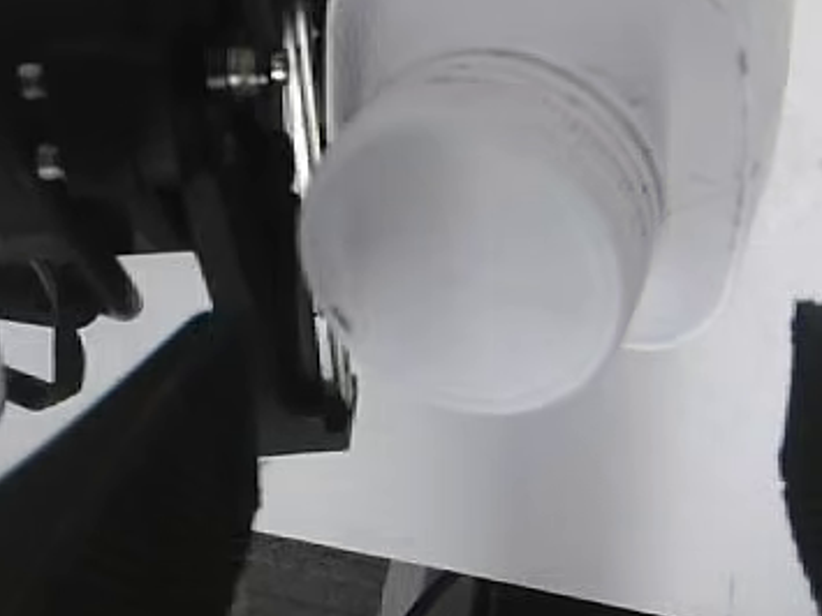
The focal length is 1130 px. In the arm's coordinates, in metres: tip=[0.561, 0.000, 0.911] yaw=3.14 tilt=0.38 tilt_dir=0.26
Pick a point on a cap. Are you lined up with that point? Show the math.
Cap: at (471, 253)
Spot straight below the gripper: (531, 375)
Gap right in the picture ≈ -0.007 m
Gap up in the picture ≈ 0.014 m
Picture right, in the arm's axes = (cos(yaw), sin(yaw)) = (cos(3.14), sin(3.14)) = (-1.000, 0.002)
Picture up, in the arm's axes = (-sin(yaw), cos(yaw)) = (-0.002, -1.000)
Move = gap right × picture right + gap up × picture up = -0.007 × (-1.000, 0.002) + 0.014 × (-0.002, -1.000) = (0.007, -0.014) m
Target = tip + move = (0.561, 0.000) + (0.007, -0.014) = (0.568, -0.014) m
Length of the move = √(0.007² + (-0.014)²) = 0.016 m
Lined up (within 0.02 m)? 0.016 < 0.02, so yes
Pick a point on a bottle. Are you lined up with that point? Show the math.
Bottle: at (679, 35)
Spot straight below the gripper: (531, 375)
Gap right in the picture ≈ 0.007 m
Gap up in the picture ≈ 0.028 m
Picture right, in the arm's axes = (cos(yaw), sin(yaw)) = (cos(3.14), sin(3.14)) = (-1.000, 0.002)
Picture up, in the arm's axes = (-sin(yaw), cos(yaw)) = (-0.002, -1.000)
Move = gap right × picture right + gap up × picture up = 0.007 × (-1.000, 0.002) + 0.028 × (-0.002, -1.000) = (-0.007, -0.028) m
Target = tip + move = (0.561, 0.000) + (-0.007, -0.028) = (0.554, -0.028) m
Length of the move = √((-0.007)² + (-0.028)²) = 0.029 m
Lined up (within 0.02 m)? 0.029 ≥ 0.02, so no
